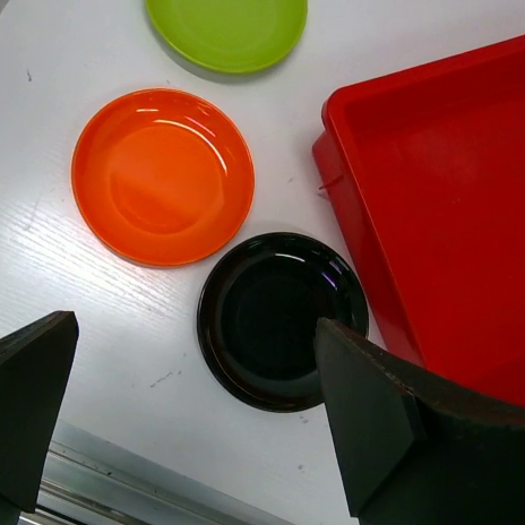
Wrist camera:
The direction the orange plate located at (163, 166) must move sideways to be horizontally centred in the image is right.
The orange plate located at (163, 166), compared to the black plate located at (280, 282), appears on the left side in the image.
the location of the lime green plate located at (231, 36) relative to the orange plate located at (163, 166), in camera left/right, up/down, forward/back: 59 millimeters right, 125 millimeters up and 24 millimeters forward
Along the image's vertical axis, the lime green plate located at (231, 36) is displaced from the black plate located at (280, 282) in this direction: up.
